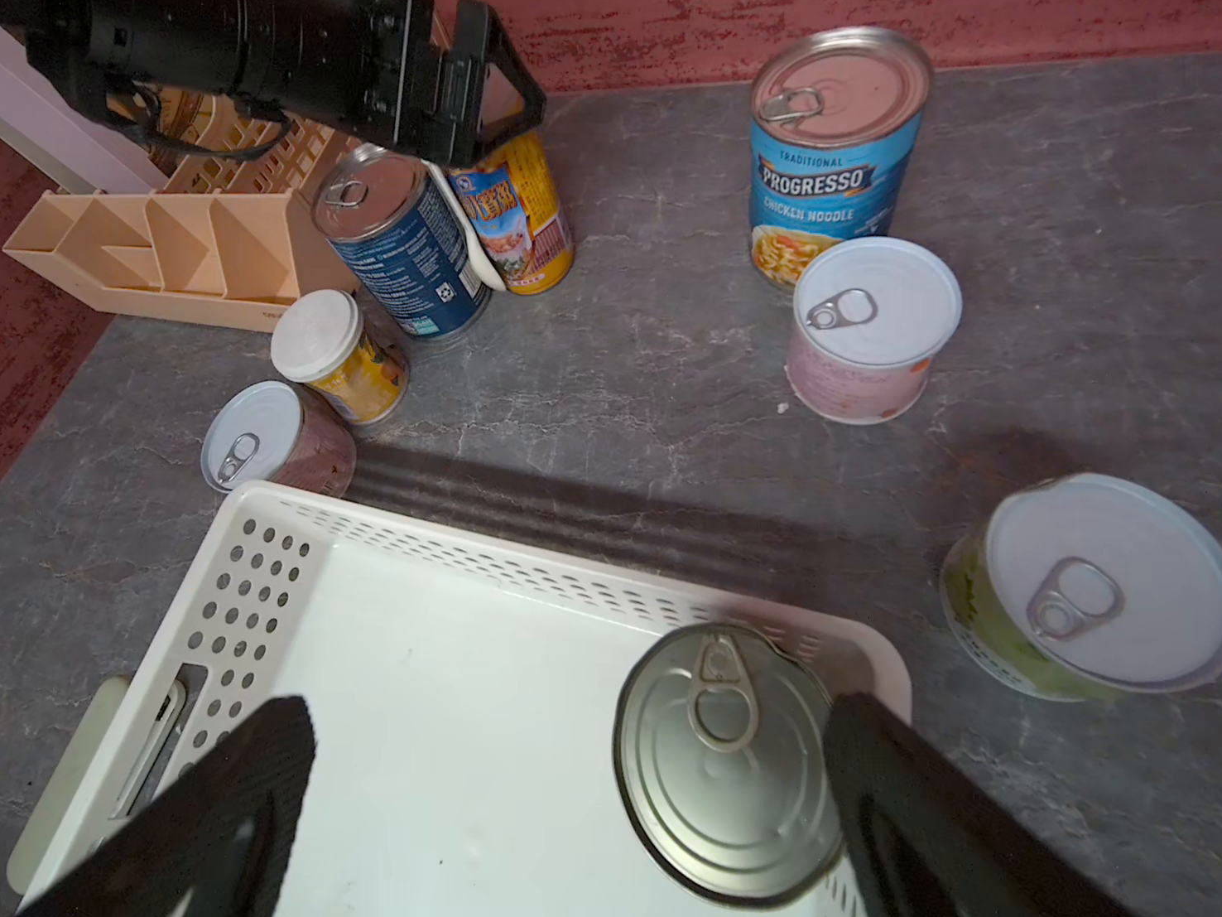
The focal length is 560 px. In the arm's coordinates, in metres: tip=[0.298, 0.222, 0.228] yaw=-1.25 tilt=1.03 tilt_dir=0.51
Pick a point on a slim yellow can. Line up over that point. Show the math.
Slim yellow can: pixel (521, 217)
Spot straight below the gripper: (660, 749)
Offset right in the image ~ -0.072 m
Offset up in the image ~ 0.293 m
Image right, in the arm's axes = (cos(yaw), sin(yaw)) = (cos(-1.25), sin(-1.25)) = (0.315, -0.949)
Image up, in the arm's axes = (-sin(yaw), cos(yaw)) = (0.949, 0.315)
Move = offset right * image right + offset up * image up = -0.072 * (0.315, -0.949) + 0.293 * (0.949, 0.315) = (0.255, 0.161) m
New position = tip + move = (0.298, 0.222) + (0.255, 0.161) = (0.553, 0.383) m
Distance to move = sqrt(0.255**2 + 0.161**2) = 0.302 m
Lined up before the move (within 0.02 m)? 0.302 >= 0.02, so no
